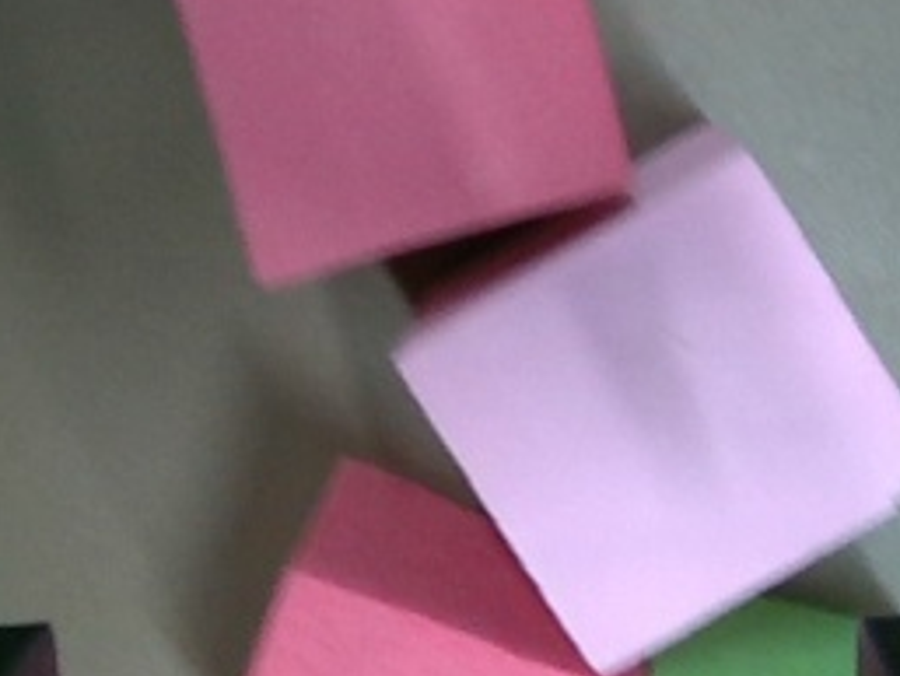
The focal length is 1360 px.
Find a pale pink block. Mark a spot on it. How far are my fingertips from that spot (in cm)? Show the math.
Where the fingertips would meet: at (461, 635), depth: about 16.4 cm
Pale pink block: at (670, 415), depth: about 20.4 cm
Ahead = object depth - fingertip depth = 20.4 - 16.4 = 4.0 cm
Right of the fingertips: about 2.9 cm
Down from the fingertips: about -1.9 cm
Distance = sqrt(ahead^2 + right^2 + down^2) = sqrt(4.0^2 + 2.9^2 + (-1.9)^2) = 5.3 cm
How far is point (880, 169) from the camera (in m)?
0.261
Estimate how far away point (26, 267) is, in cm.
26.2
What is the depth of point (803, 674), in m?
0.234
